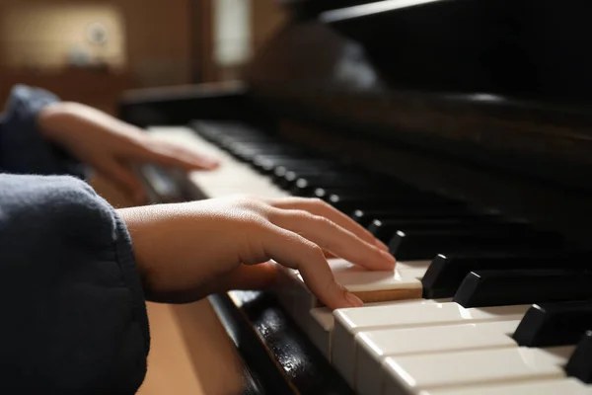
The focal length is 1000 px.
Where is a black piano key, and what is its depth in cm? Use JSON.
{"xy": [466, 241], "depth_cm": 52.6}
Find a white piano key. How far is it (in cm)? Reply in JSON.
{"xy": [403, 320], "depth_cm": 42.5}
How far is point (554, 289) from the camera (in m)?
0.454
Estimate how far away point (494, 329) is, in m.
0.418
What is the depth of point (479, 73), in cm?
69.8
